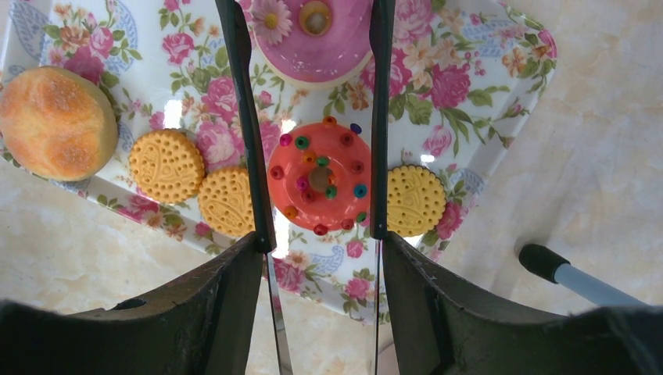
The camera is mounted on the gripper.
Query: After the red doughnut and the bun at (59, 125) trade places, the red doughnut ends up on which side of where it started in the image, left or right?
A. right
B. left
Result: B
Query: To push the bun off the farther of the photo's left and right edges, which side of it do I poke, left or right?
A. left
B. right
Result: A
